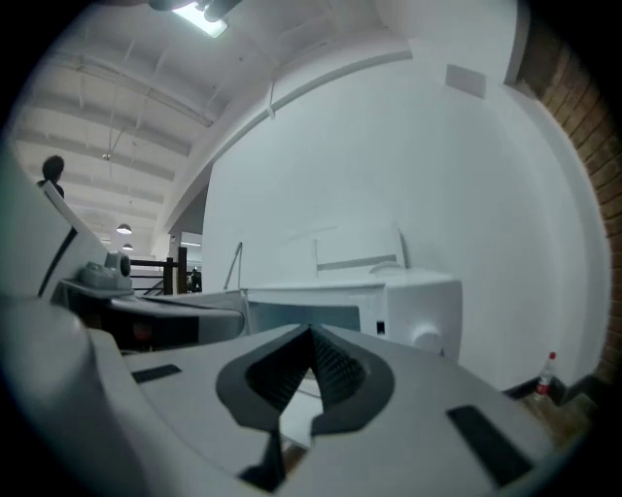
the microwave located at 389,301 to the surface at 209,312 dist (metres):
0.19
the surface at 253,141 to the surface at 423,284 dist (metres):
1.53
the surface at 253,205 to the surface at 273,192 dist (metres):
0.19
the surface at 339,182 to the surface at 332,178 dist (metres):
0.05
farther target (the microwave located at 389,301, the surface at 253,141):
surface at 253,141
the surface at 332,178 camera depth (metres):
0.65
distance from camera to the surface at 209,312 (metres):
0.08
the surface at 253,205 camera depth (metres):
0.93
